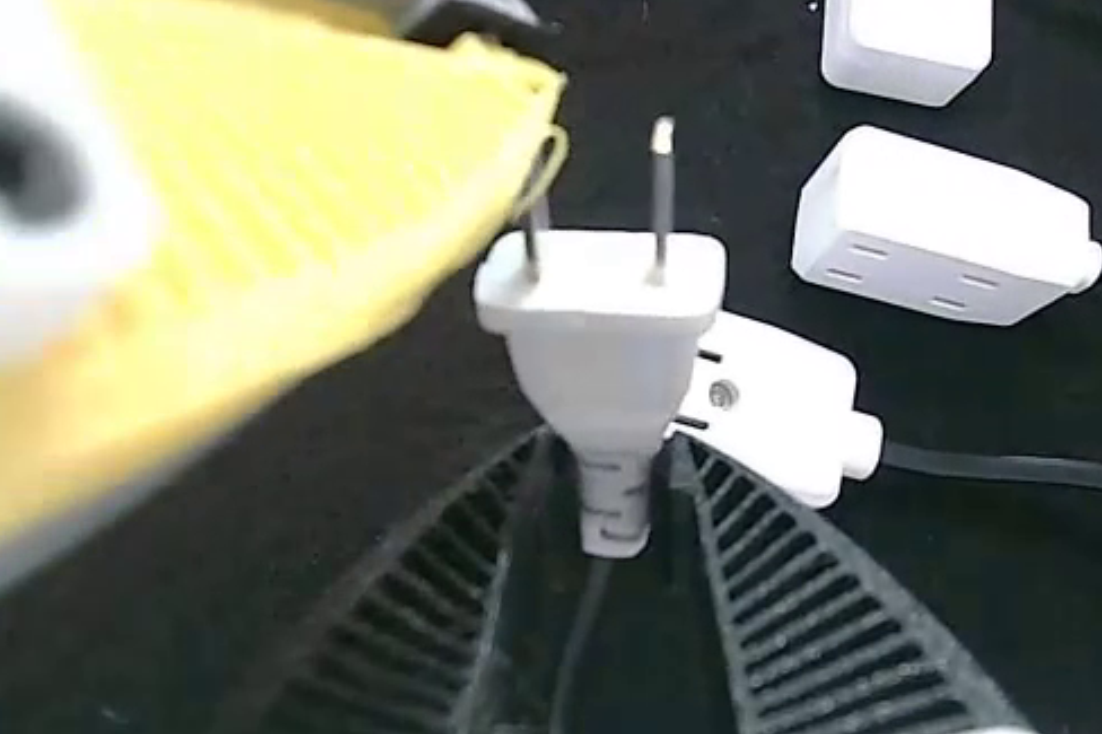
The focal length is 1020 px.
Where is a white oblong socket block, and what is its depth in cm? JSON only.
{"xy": [947, 229], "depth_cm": 17.8}
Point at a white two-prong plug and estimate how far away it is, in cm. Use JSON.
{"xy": [606, 310], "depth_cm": 10.3}
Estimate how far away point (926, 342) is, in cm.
20.1
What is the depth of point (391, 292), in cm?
6.1
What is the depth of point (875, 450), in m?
0.18
